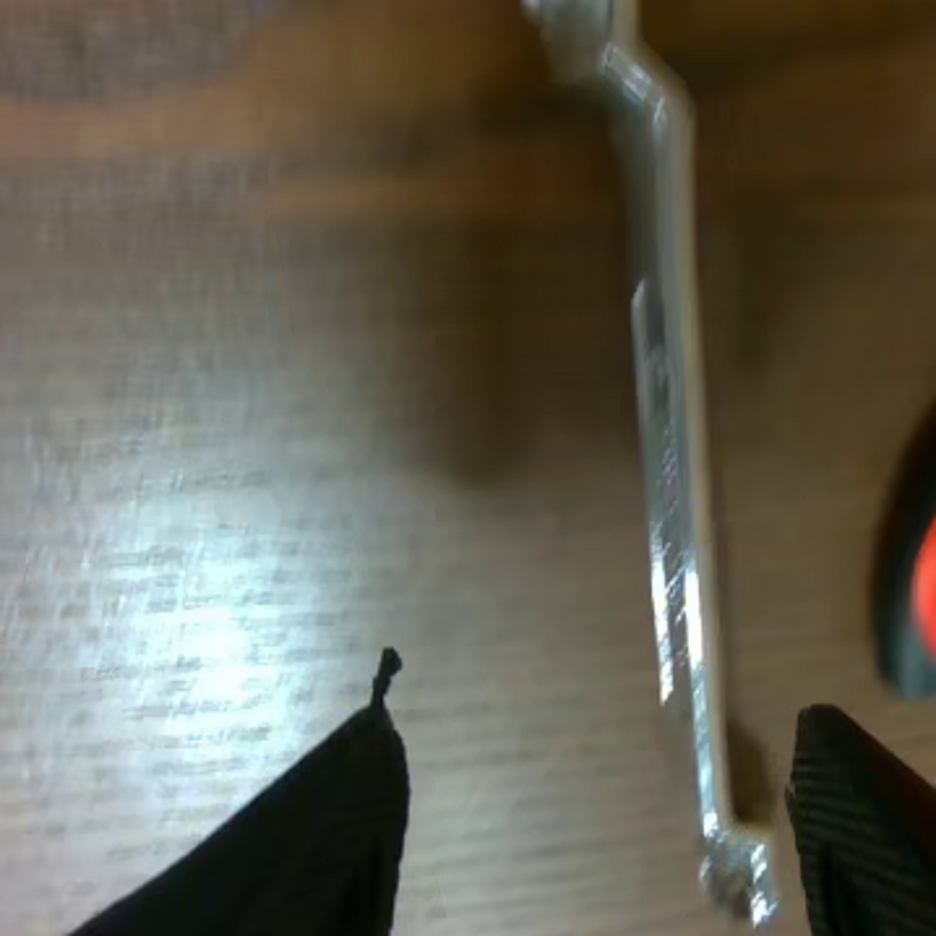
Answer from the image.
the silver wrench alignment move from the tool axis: 0.1 cm right and 7.3 cm up
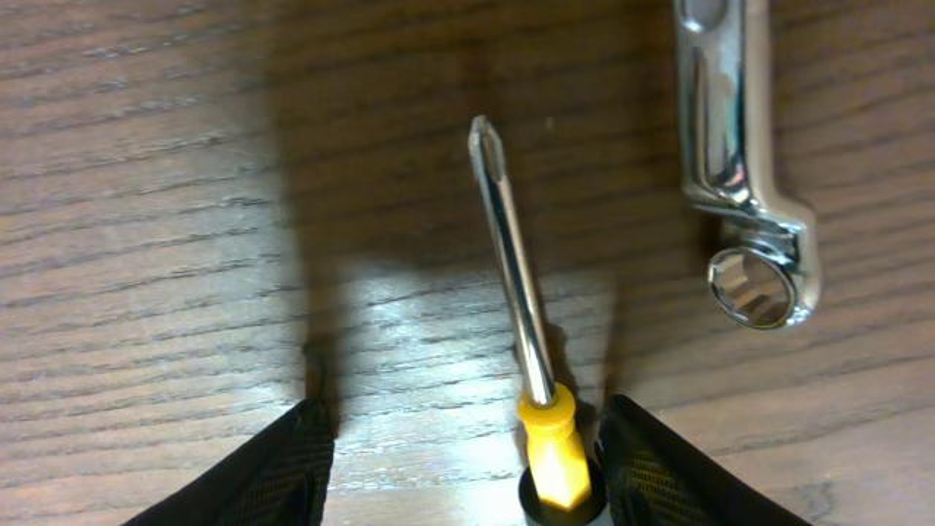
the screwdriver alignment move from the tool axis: 1.6 cm right and 1.1 cm up
